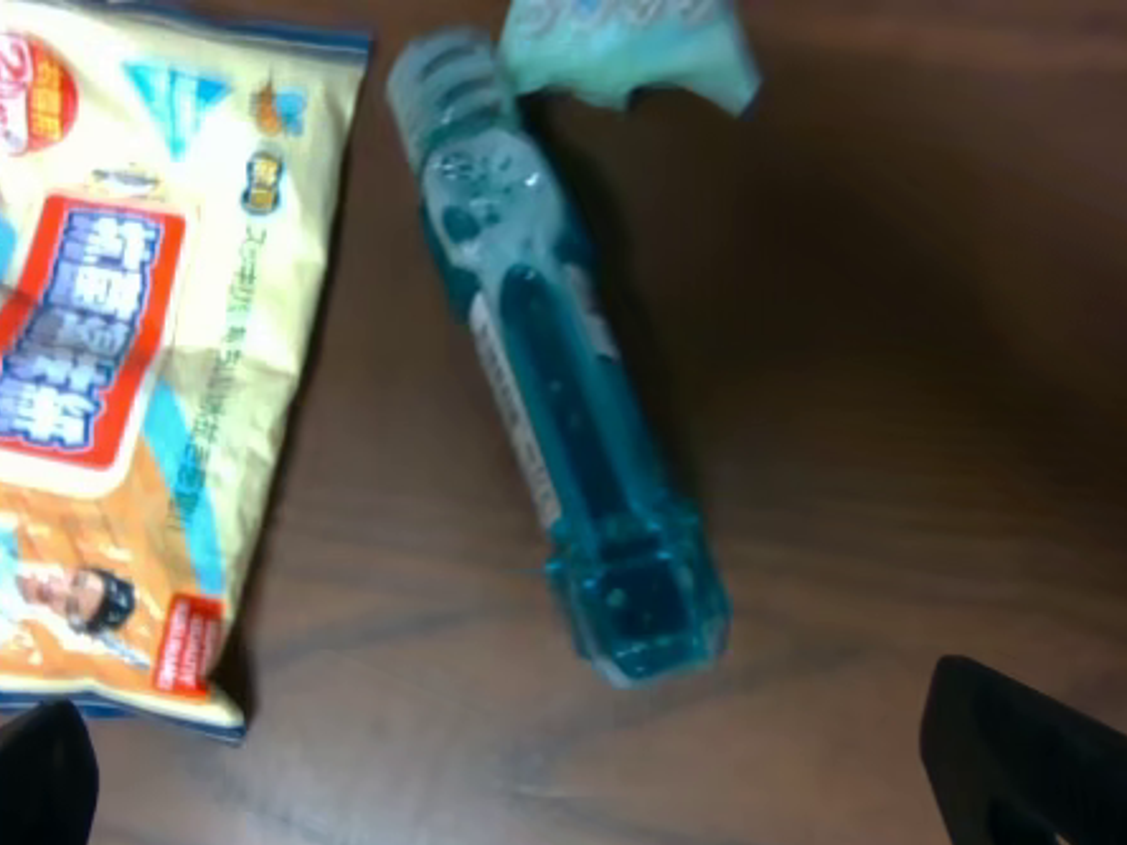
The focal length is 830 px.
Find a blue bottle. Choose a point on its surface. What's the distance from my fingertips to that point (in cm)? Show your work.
Where the fingertips would meet: pixel (480, 755), depth: about 9.5 cm
Blue bottle: pixel (633, 574), depth: about 17.8 cm
Ahead = object depth - fingertip depth = 17.8 - 9.5 = 8.3 cm
Right of the fingertips: about 3.3 cm
Down from the fingertips: about -0.9 cm
Straight-line distance = sqrt(ahead^2 + right^2 + down^2) = sqrt(8.3^2 + 3.3^2 + (-0.9)^2) = 9.0 cm
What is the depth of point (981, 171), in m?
0.256
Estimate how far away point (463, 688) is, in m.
0.240
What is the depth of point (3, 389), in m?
0.216
